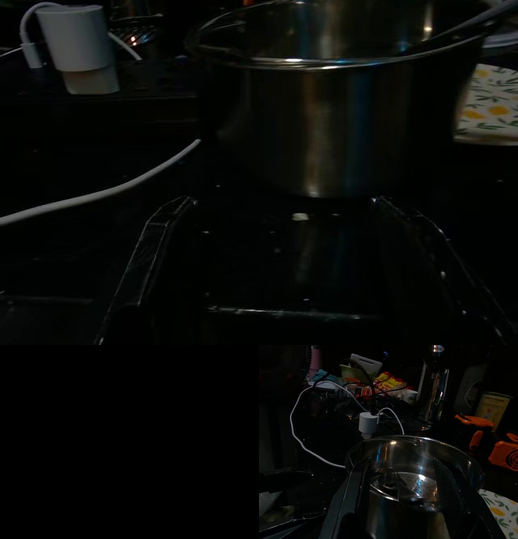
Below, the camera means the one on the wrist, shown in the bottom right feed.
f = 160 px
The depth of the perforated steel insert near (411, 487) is 9 in.
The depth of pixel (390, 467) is 10 in.
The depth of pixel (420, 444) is 10 in.
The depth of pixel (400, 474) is 10 in.
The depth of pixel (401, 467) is 10 in.
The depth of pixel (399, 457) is 10 in.
